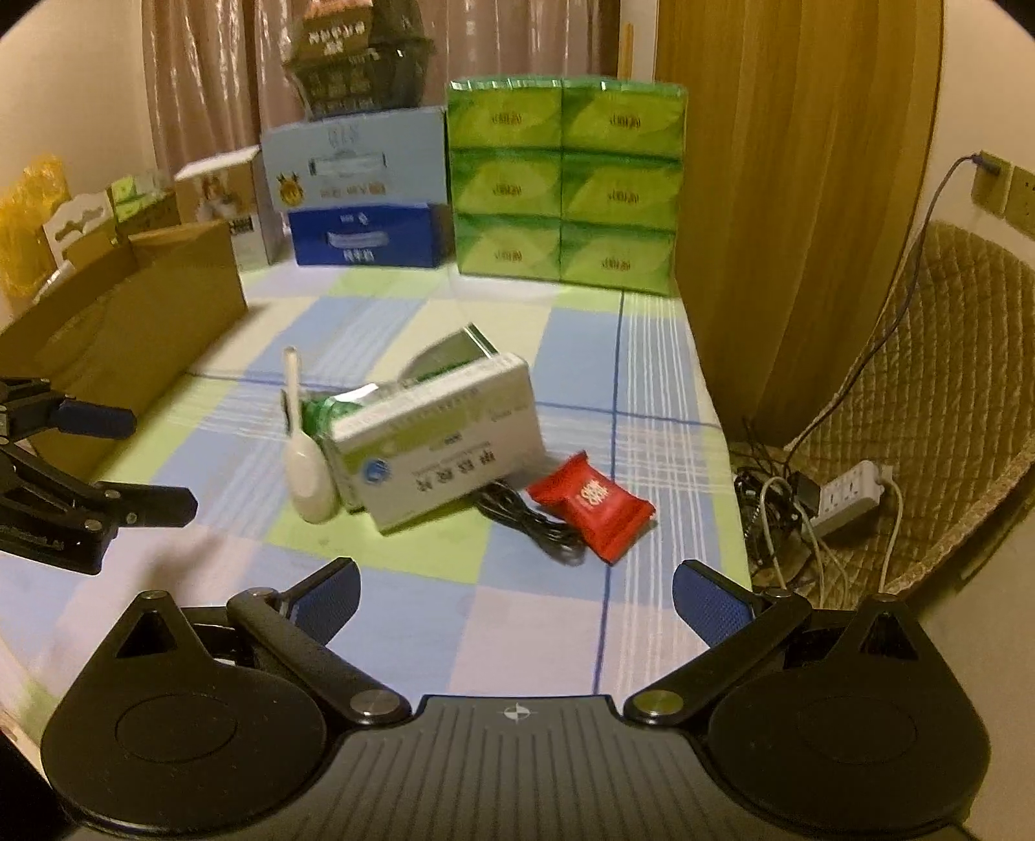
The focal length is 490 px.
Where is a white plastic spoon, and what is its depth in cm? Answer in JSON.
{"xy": [303, 453], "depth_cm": 29.8}
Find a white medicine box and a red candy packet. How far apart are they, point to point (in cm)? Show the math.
White medicine box: at (447, 440), depth: about 27.9 cm
Red candy packet: at (589, 505), depth: about 28.8 cm
Offset across the image: about 9.2 cm
Depth offset = 28.8 - 27.9 = 0.9 cm
Distance = sqrt(offset across the image^2 + depth offset^2) = sqrt(9.2^2 + 0.9^2) = 9.2 cm
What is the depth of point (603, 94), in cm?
39.3
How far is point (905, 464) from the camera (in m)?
0.52
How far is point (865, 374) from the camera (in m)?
0.65
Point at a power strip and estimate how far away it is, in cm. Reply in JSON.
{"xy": [848, 492], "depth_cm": 58.2}
